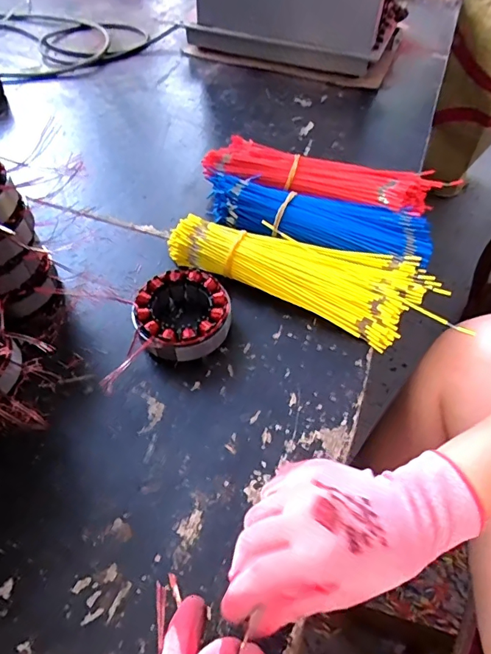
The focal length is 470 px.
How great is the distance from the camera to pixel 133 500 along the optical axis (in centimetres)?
35.4

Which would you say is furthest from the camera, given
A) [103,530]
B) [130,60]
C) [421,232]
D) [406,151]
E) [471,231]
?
[471,231]

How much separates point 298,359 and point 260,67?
59.7cm

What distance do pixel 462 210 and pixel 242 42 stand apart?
32.21 inches

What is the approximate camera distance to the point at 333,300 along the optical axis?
1.456 ft

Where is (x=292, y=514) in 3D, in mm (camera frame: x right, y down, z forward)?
(26, 103, 256)

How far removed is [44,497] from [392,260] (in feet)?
1.224

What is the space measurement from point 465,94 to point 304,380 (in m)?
1.097

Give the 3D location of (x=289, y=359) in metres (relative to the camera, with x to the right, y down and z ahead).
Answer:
(0.040, 0.030, 0.432)

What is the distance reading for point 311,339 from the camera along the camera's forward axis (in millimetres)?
446

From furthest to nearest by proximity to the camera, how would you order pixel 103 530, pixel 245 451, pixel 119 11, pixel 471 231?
pixel 471 231
pixel 119 11
pixel 245 451
pixel 103 530

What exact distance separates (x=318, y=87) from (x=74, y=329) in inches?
22.05

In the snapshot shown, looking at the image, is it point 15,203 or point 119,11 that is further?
point 119,11

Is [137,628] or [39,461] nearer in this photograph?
[137,628]

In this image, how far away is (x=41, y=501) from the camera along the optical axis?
0.355m

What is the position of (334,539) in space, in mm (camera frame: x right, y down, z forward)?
(46, 110, 241)

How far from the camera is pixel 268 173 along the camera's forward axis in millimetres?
552

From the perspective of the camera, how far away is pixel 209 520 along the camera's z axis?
343mm

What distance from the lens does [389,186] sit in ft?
1.730

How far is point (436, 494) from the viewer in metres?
0.278

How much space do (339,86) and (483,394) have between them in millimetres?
563

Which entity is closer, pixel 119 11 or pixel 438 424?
pixel 438 424

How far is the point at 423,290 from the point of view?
445 mm
